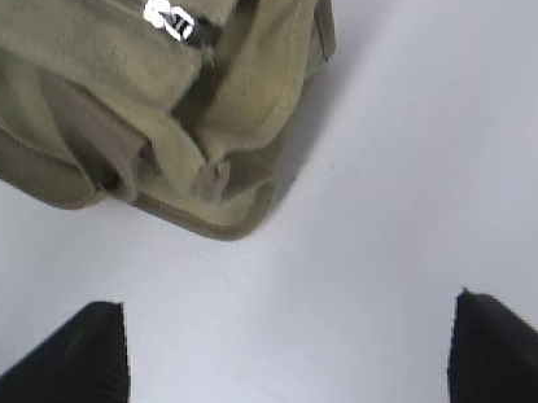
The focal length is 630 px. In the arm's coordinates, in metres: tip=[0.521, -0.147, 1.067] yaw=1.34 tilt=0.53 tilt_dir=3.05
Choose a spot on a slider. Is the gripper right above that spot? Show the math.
Slider: pixel (169, 18)
Spot straight below the gripper: (319, 300)
Gap right in the image ≈ -0.050 m
Gap up in the image ≈ 0.109 m
Image right, in the arm's axes = (cos(yaw), sin(yaw)) = (cos(1.34), sin(1.34)) = (0.229, 0.973)
Image up, in the arm's axes = (-sin(yaw), cos(yaw)) = (-0.973, 0.229)
Move = gap right × image right + gap up × image up = -0.050 × (0.229, 0.973) + 0.109 × (-0.973, 0.229) = (-0.118, -0.024) m
Goal = tip + move = (0.521, -0.147) + (-0.118, -0.024) = (0.403, -0.171) m
Distance to move = √((-0.118)² + (-0.024)²) = 0.120 m
Lined up (within 0.02 m)? 0.120 ≥ 0.02, so no
